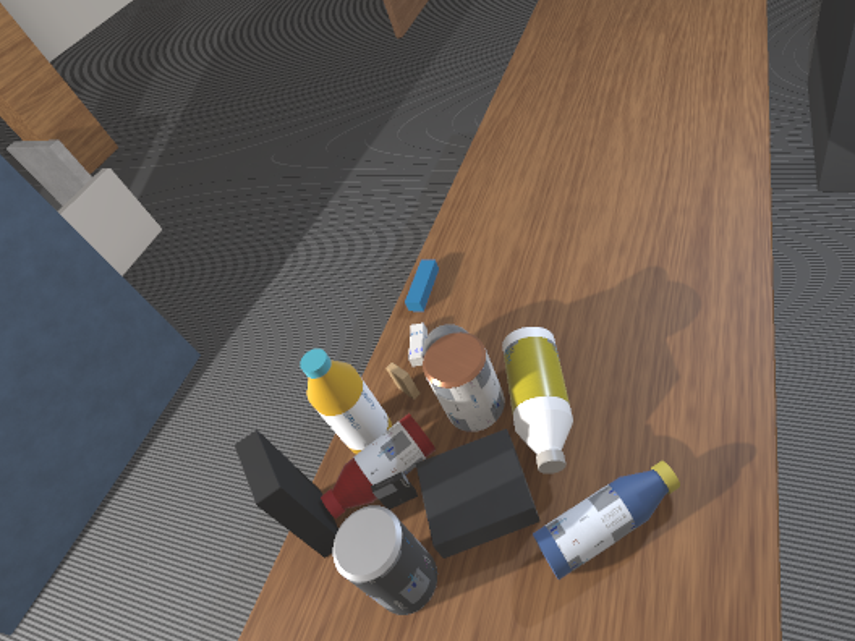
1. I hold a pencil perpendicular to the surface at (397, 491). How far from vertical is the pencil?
89 deg
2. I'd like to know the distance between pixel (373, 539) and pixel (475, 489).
5.2 inches
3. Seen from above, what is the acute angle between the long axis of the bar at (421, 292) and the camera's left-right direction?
73 deg
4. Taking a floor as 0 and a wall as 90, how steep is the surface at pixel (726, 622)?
0 deg
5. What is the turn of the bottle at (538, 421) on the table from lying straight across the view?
88 deg
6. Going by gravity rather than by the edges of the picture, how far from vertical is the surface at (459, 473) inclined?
90 deg
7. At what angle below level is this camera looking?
48 deg
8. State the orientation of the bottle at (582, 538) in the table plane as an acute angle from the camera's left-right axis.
24 deg
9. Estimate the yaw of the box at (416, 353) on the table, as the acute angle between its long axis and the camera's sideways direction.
88 deg
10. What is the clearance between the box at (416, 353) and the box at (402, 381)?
1.0 inches
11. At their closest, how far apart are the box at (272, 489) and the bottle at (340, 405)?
2.2 inches
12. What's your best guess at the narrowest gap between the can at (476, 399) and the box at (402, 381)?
1.7 inches
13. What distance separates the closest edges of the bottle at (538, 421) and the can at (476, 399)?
0.4 inches
